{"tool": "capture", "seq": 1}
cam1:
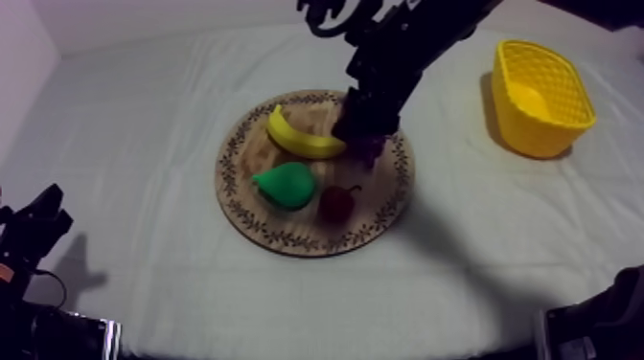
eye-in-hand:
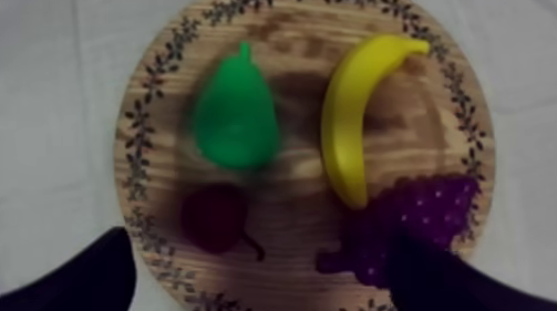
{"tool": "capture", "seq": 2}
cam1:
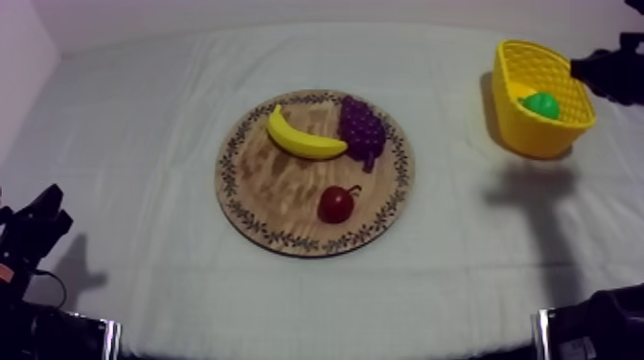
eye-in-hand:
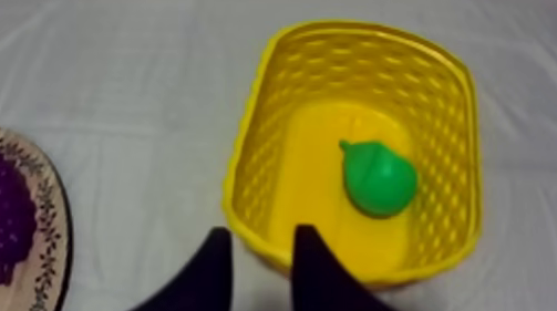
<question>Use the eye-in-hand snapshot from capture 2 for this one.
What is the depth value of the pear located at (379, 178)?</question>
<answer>33.3 centimetres</answer>
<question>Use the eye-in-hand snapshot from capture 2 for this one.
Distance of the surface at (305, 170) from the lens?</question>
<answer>40.2 centimetres</answer>
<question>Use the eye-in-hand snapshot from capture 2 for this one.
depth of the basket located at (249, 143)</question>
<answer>31.7 centimetres</answer>
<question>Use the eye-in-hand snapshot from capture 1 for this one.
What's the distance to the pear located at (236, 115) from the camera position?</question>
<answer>27.7 centimetres</answer>
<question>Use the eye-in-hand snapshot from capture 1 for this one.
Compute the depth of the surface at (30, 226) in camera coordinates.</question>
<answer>30.9 centimetres</answer>
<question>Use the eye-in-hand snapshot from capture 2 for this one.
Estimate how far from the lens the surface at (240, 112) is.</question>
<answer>43.4 centimetres</answer>
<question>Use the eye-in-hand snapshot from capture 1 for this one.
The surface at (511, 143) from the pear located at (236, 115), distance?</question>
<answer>24.1 centimetres</answer>
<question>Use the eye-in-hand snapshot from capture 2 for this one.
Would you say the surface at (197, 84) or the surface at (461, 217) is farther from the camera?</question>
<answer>the surface at (197, 84)</answer>
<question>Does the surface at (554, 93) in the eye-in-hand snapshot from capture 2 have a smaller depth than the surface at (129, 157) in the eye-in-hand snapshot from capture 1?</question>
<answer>no</answer>
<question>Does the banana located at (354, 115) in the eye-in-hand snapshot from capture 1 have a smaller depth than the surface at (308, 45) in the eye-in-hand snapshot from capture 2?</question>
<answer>yes</answer>
